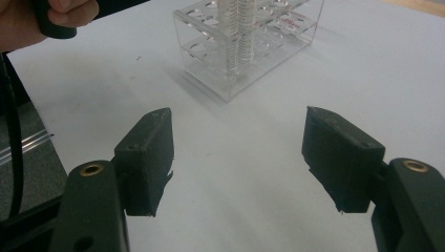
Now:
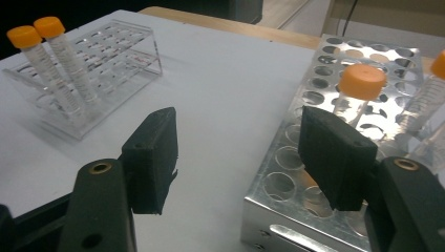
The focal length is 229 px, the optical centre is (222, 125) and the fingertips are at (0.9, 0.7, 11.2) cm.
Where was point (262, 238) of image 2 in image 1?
out of view
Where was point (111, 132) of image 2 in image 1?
[259, 99]
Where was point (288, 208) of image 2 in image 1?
out of view
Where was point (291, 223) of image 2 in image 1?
out of view
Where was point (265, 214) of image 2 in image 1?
out of view
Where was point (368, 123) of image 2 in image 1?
out of view
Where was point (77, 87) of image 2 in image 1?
[240, 41]
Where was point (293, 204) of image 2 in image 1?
out of view
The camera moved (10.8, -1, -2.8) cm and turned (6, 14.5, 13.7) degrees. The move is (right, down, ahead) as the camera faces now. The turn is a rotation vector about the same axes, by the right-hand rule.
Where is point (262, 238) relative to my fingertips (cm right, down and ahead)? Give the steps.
In image 1: out of view, so can't triangulate
Depth ≈ 15.9 cm
Right of the camera = (x - centre x) · depth / focal length = (262 - 222) · 15.9 / 229 = 2.8 cm
Down from the camera = (y - centre y) · depth / focal length = (238 - 125) · 15.9 / 229 = 7.8 cm
Offset = (right, down, depth) - fingertips = (2.8, 7.8, 15.9) - (0.9, 0.7, 11.2) = (1.9, 7.1, 4.7) cm
Would the fingertips close on that exact spot? no
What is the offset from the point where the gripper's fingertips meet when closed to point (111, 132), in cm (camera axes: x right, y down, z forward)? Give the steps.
In image 1: (259, 99)
Lens distortion: small
Corrected for the turn = (259, 99) rotated by (-6, -14.5, -13.7) degrees = (197, 122)
Parallax in x = 197 - 111 = 86 px
Pixels from centre = 197 - 222 = -25 px
Depth = (focal length · move right - pixels from centre · move ahead) / parallax = (229 · 10.8 - (-25) · (-2.8)) / 86 = (2473.2 - 70) / 86 = 2403.2 / 86 = 27.9 cm
Right of the camera = (x - centre x) · depth / focal length = (111 - 222) · 27.9 / 229 = -13.5 cm
Down from the camera = (y - centre y) · depth / focal length = (132 - 125) · 27.9 / 229 = 0.9 cm
Offset = (right, down, depth) - fingertips = (-13.5, 0.9, 27.9) - (0.9, 0.7, 11.2) = (-14.4, 0.2, 16.7) cm
Would the fingertips close on that exact spot? no
